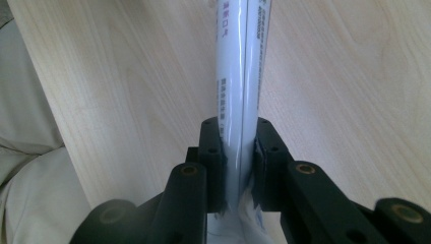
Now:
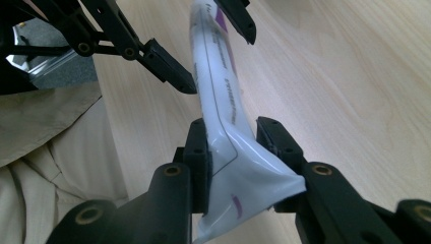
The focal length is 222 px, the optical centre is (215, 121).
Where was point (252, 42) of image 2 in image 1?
moved
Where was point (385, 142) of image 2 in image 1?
[378, 71]
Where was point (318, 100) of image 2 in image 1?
[308, 18]
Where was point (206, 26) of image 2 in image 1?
moved
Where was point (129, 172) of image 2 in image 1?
[62, 109]
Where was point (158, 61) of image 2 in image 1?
moved
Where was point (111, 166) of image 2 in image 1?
[45, 107]
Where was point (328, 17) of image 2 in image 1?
out of view
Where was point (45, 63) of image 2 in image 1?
out of view
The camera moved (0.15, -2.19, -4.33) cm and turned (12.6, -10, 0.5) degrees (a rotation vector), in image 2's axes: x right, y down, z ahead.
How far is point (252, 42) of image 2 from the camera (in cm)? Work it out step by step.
Same point in image 1: it moved, so can't triangulate
Estimated depth ≈ 13.6 cm
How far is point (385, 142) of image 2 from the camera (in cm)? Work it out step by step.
Same point in image 1: (378, 71)
Lens distortion: small
With the camera's turn undone = (378, 71) rotated by (-12.6, 10, -0.5) degrees = (441, 115)
Disparity in x = 441 - 385 = 56 px
Pixels from centre = 441 - 215 = 226 px
Depth = (focal length · move right - pixels from centre · move ahead) / disparity = (222 · 0.15 - 226 · (-4.33)) / 56 = (33.3 - (-978.58)) / 56 = 1011.88 / 56 = 18.1 cm
